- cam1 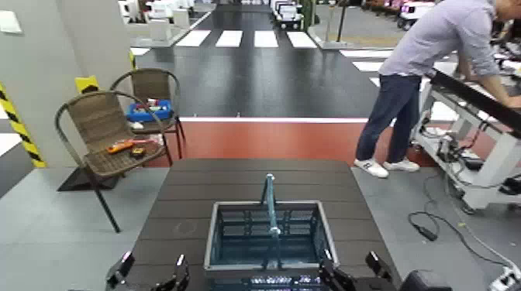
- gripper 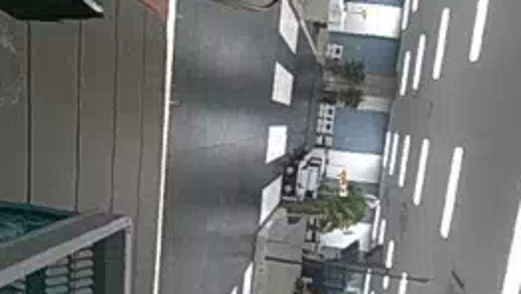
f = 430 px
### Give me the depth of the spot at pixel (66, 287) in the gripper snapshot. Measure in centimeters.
approx. 33.7 cm

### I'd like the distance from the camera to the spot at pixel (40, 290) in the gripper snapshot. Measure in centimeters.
approx. 33.9 cm

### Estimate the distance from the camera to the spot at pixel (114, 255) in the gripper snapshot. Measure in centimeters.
approx. 33.5 cm

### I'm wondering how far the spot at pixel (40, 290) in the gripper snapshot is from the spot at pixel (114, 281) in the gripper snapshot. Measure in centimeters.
approx. 5.5 cm

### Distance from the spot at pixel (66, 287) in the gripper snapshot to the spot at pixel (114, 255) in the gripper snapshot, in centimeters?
approx. 4.4 cm

